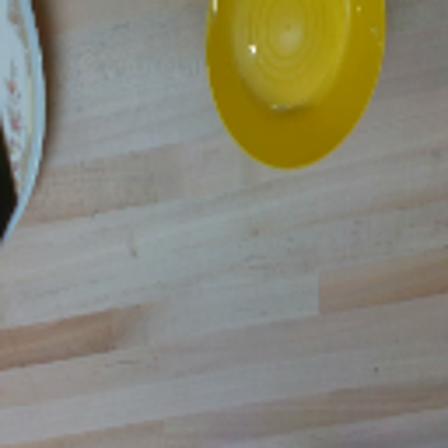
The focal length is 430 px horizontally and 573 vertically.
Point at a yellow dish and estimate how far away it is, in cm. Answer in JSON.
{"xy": [288, 78], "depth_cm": 32.7}
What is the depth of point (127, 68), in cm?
32.8
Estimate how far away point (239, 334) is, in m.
0.412
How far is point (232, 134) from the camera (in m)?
0.306
